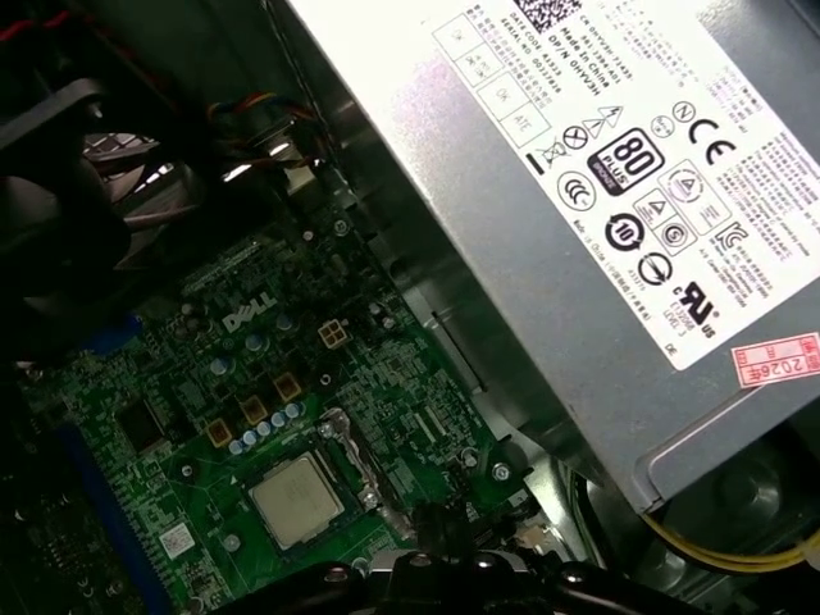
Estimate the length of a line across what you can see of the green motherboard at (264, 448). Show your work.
Physical size ≈ 15.8 cm
Endpoints: (135, 532), (430, 341)
Size in pixels = √((430 - 135)² + (532 - 341)²) = 351 px
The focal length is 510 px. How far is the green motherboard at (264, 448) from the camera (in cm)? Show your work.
Depth = focal length · physical size / size in pixels = 510 · 15.8 / 351 = 23.0 cm
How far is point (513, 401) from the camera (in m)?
0.162
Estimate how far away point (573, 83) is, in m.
0.093
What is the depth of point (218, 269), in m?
0.239
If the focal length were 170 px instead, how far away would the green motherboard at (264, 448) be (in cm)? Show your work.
Depth = focal length · physical size / size in pixels = 170 · 15.8 / 351 = 7.7 cm
